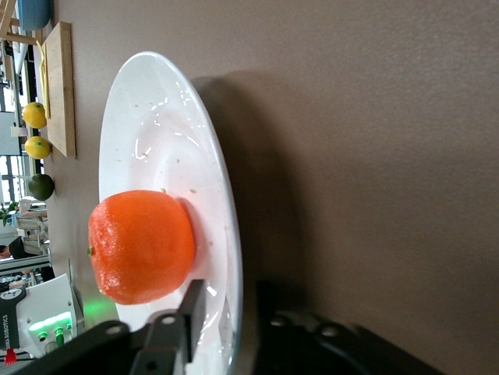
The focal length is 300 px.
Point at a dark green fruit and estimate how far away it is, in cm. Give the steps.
Position in the image: (40, 183)
Edges: (33, 197), (49, 175)
Size in pixels = √((49 − 33)² + (197 − 175)²) = 27 px
Physical size ≈ 7.9 cm
Distance = focal length × physical size ÷ size in pixels = 300 × 7.9 ÷ 27 = 87.8 cm
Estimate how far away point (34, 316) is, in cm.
64.9
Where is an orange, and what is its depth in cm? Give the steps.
Position in the image: (141, 238)
Edges: (129, 190), (153, 300)
Size in pixels = √((153 − 129)² + (300 − 190)²) = 113 px
Physical size ≈ 7.0 cm
Distance = focal length × physical size ÷ size in pixels = 300 × 7.0 ÷ 113 = 18.6 cm
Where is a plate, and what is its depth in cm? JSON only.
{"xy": [160, 144], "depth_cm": 23.1}
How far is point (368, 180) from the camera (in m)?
0.110
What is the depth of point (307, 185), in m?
0.132
